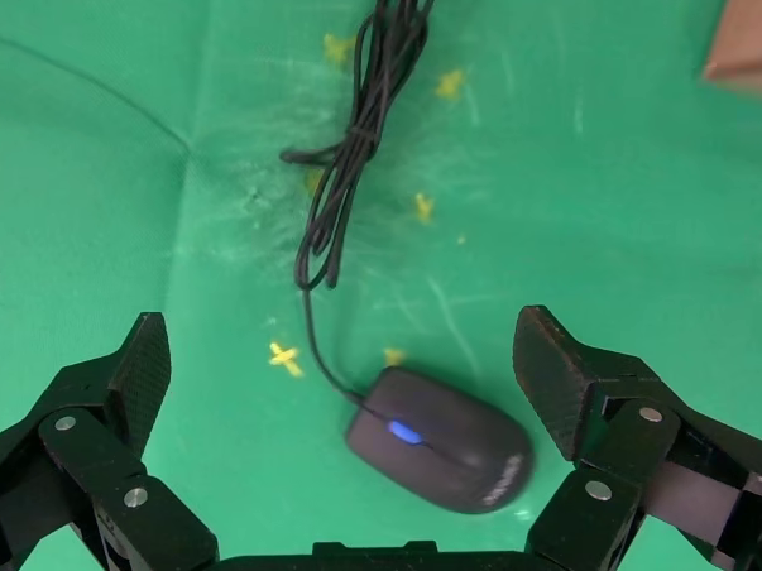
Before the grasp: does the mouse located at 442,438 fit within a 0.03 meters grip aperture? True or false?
False

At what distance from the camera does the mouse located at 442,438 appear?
0.291 meters

